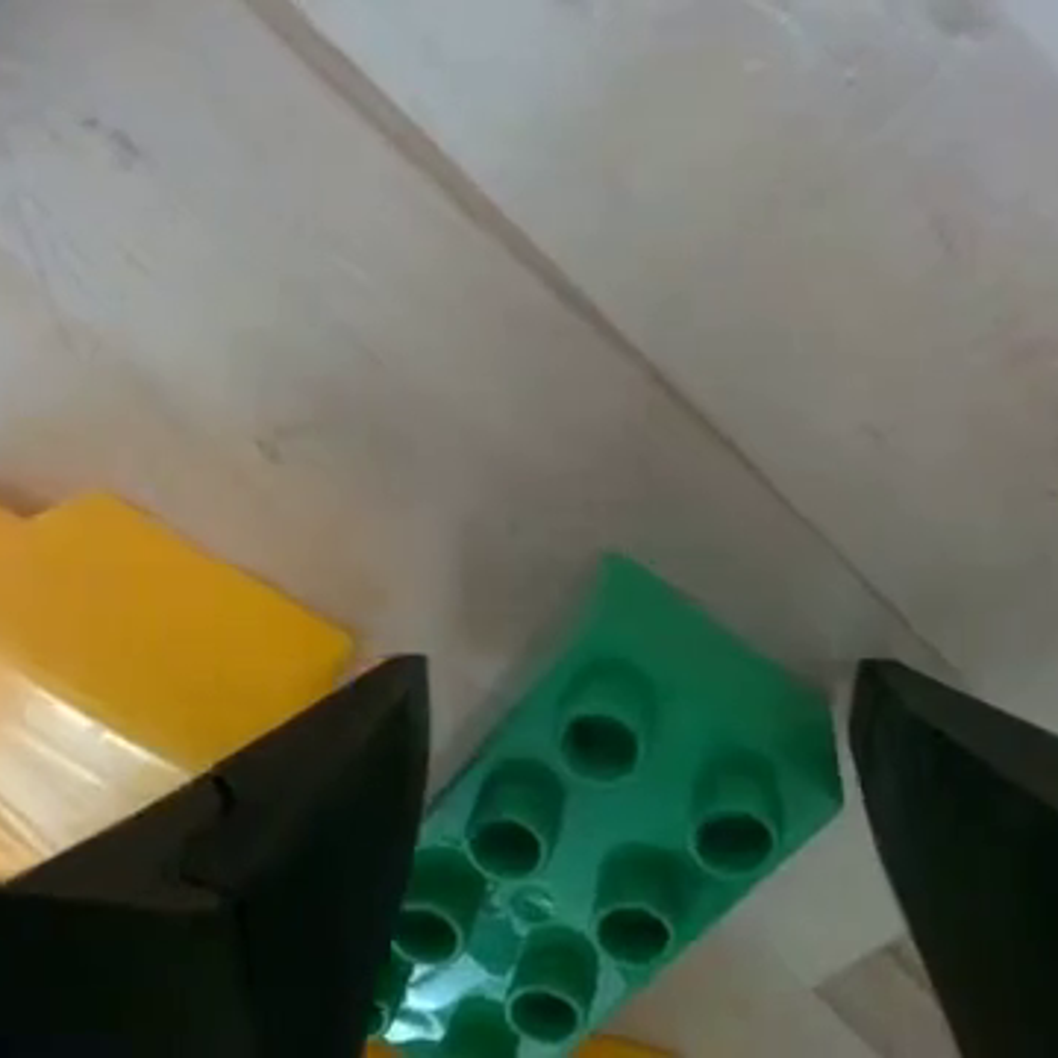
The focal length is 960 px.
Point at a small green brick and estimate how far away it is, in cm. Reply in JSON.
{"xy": [615, 827], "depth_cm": 9.7}
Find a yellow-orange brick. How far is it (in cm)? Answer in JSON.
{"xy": [27, 677], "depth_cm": 8.5}
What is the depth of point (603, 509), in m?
0.103
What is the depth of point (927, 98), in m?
0.083
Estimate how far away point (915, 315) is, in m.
0.090
